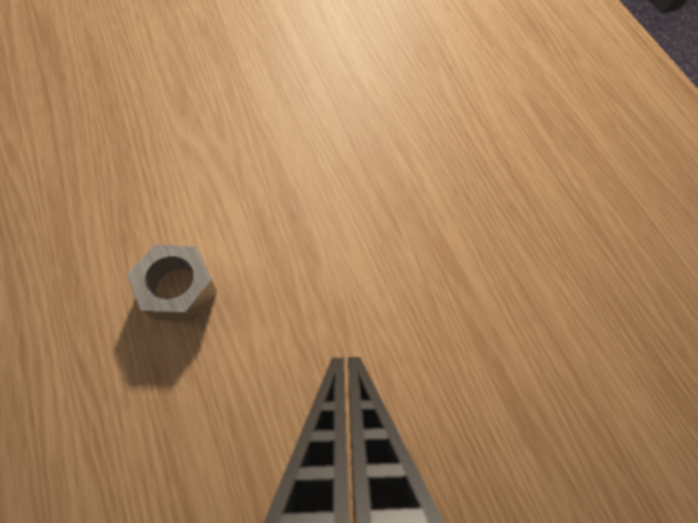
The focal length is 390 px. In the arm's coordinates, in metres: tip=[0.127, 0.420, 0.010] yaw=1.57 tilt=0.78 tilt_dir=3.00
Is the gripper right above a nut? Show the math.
Nut: pixel (162, 266)
Spot straight below the gripper: (331, 389)
Gap right in the image ≈ -0.065 m
Gap up in the image ≈ 0.046 m
Image right, in the arm's axes = (cos(yaw), sin(yaw)) = (cos(1.57), sin(1.57)) = (0.001, 1.000)
Image up, in the arm's axes = (-sin(yaw), cos(yaw)) = (-1.000, 0.001)
Move = gap right * image right + gap up * image up = -0.065 * (0.001, 1.000) + 0.046 * (-1.000, 0.001) = (-0.046, -0.065) m
Goal = tip + move = (0.127, 0.420) + (-0.046, -0.065) = (0.081, 0.355) m
Length of the move = sqrt((-0.046)^2 + (-0.065)^2) = 0.080 m
Lined up (within 0.02 m)? 0.080 >= 0.02, so no
